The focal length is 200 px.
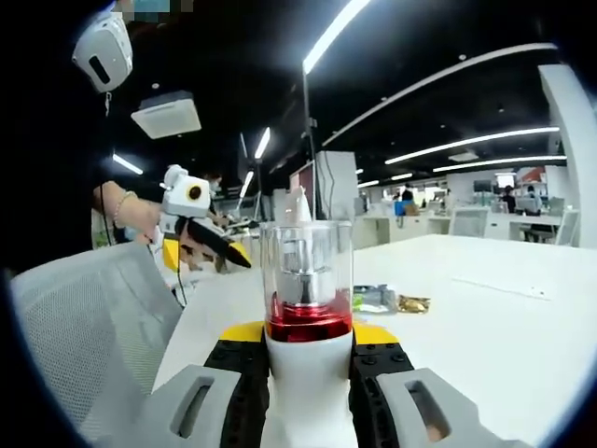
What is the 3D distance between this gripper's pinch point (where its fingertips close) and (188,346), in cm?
23.8

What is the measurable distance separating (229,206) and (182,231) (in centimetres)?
516.7

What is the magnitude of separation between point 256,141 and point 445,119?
412.3 cm

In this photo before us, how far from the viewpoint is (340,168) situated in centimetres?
509.8

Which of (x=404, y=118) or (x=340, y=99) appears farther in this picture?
(x=404, y=118)

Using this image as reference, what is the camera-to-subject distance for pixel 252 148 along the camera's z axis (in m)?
4.219

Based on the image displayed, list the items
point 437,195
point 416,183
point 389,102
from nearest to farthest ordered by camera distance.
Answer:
1. point 389,102
2. point 437,195
3. point 416,183

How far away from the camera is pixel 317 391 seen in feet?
0.225

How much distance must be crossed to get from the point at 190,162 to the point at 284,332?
5.512 meters

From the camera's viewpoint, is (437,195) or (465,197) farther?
(437,195)

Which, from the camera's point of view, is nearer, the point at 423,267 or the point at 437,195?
the point at 423,267

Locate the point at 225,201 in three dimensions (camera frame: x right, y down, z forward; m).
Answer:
(-2.329, -0.851, 4.996)

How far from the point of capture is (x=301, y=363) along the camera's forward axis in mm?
69

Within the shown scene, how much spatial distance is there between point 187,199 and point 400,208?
3.148m

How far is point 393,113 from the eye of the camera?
10.042 feet

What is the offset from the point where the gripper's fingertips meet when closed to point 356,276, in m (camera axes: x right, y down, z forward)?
(0.109, 0.060, 0.367)

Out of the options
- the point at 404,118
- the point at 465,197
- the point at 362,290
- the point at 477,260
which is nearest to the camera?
the point at 362,290

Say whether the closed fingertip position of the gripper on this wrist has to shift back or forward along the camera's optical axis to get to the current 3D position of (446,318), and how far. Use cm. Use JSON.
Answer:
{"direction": "forward", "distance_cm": 10.3}

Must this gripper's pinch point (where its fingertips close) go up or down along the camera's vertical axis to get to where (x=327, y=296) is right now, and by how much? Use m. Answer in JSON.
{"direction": "up", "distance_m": 0.029}

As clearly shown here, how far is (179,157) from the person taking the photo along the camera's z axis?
3776 mm

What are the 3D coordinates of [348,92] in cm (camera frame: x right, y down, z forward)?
(61.9, -227.4, 258.7)

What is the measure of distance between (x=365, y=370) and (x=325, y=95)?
3.497m

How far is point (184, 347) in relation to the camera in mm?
209

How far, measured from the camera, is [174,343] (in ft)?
0.700

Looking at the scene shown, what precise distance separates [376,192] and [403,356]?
5.941 m

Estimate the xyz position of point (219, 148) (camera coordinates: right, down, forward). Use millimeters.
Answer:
(-2086, -1918, 3897)

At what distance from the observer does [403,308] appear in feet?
0.952
